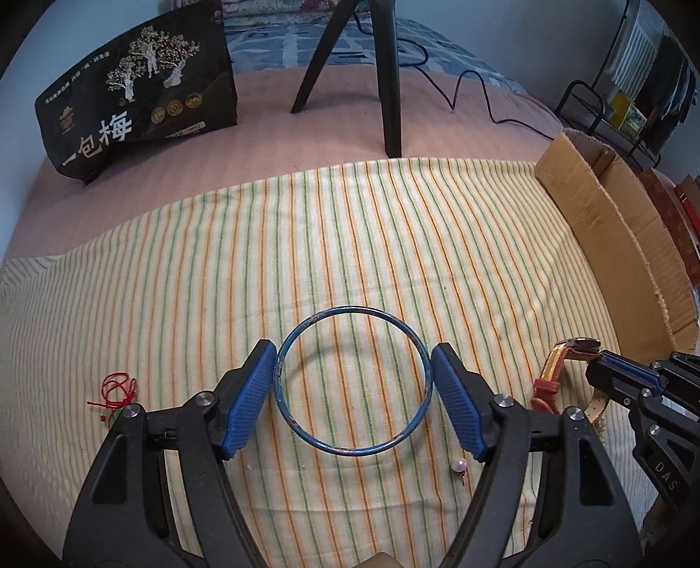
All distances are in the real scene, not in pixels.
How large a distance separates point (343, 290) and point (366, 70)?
14.37 inches

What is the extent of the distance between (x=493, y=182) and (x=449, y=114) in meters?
0.126

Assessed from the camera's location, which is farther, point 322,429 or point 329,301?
point 329,301

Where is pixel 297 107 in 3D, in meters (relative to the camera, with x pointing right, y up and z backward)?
(-0.056, 0.188, -0.241)

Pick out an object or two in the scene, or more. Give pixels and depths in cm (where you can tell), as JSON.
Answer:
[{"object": "green pendant", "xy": [116, 389]}, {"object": "pearl stud", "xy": [458, 466], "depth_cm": 10.8}, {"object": "thin blue bangle", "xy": [350, 309]}, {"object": "black bag", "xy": [140, 100]}, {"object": "watch", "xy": [549, 378], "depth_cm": 10.9}]

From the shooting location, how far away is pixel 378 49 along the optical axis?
0.502 ft

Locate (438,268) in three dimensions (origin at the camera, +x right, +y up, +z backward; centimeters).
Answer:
(5.4, 0.9, -16.0)

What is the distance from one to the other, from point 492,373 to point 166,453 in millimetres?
187

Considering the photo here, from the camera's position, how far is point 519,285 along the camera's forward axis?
159mm

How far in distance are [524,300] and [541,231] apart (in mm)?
77

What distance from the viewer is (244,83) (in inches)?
10.93

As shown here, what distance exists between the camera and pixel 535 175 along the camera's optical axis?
223 millimetres

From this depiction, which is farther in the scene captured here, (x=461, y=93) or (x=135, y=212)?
(x=461, y=93)

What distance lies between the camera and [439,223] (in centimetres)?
17.6

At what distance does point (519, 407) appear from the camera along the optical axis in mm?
66

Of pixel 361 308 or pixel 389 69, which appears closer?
pixel 361 308

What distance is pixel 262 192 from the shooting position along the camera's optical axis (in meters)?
0.176

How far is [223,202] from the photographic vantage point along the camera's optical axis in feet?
0.561
